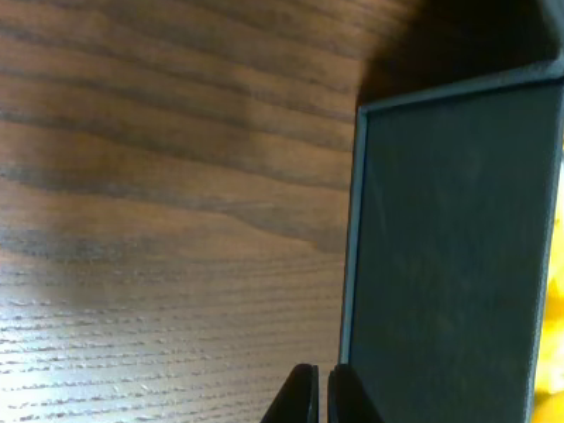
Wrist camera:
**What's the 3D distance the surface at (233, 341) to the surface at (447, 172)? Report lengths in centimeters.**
9.0cm

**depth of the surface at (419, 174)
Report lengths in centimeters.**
13.7cm

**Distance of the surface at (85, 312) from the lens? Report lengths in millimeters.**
139mm

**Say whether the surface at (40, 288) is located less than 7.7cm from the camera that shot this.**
no

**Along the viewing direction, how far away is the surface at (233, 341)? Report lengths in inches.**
6.2in

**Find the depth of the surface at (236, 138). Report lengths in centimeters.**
15.0cm

